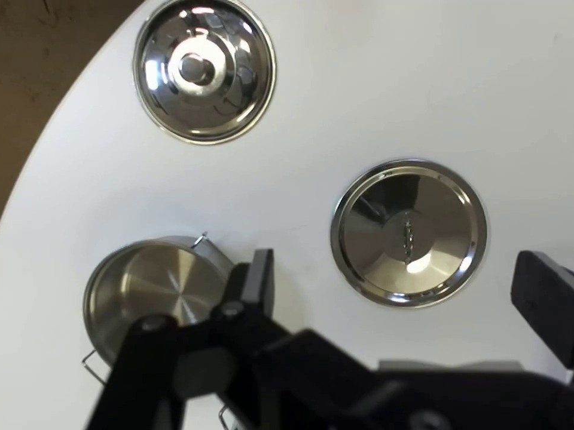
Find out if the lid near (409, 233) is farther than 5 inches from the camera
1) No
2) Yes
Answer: 2
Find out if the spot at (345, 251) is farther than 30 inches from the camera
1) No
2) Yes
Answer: 1
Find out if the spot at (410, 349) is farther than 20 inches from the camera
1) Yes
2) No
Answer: 2
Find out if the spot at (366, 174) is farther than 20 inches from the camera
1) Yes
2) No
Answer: 2
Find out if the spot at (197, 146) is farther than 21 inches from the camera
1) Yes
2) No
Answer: 2
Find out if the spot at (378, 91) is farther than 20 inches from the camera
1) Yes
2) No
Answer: 2
